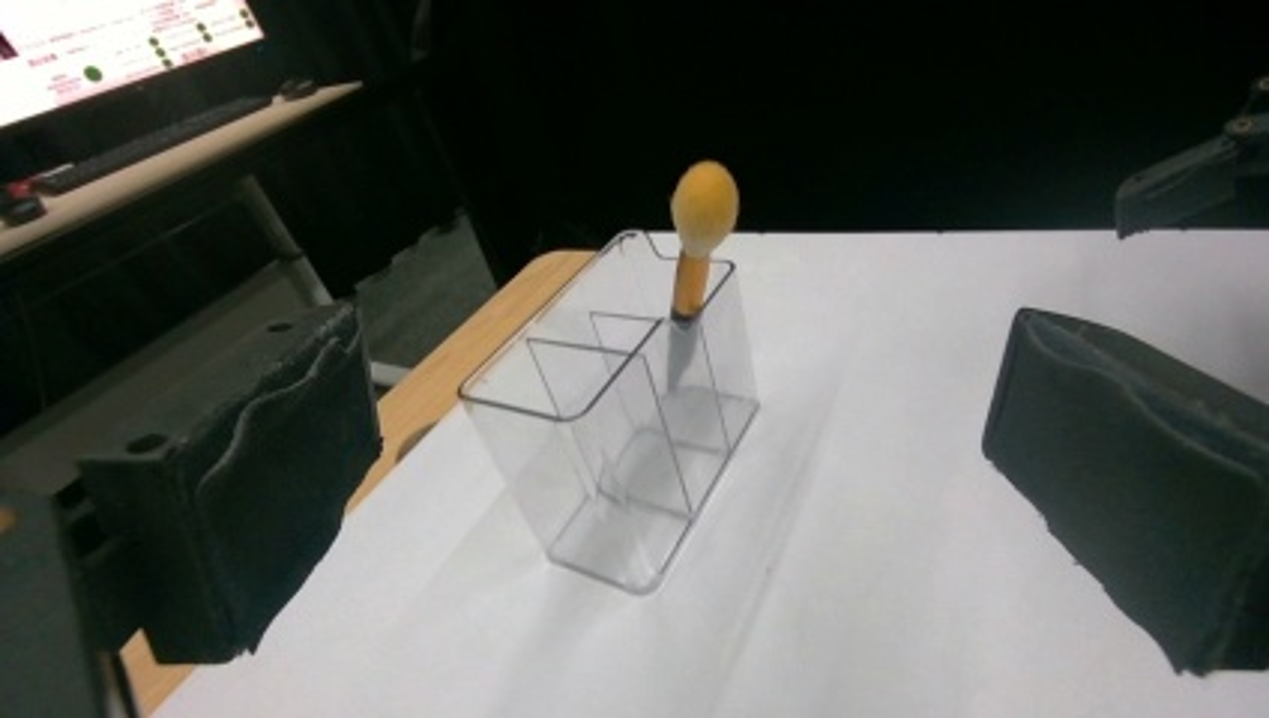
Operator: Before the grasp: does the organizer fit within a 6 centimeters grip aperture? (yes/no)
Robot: no
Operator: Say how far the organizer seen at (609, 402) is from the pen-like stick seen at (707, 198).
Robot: 7.6 centimeters
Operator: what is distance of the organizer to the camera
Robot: 22.5 centimeters
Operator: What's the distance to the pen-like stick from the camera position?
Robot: 20.6 centimeters
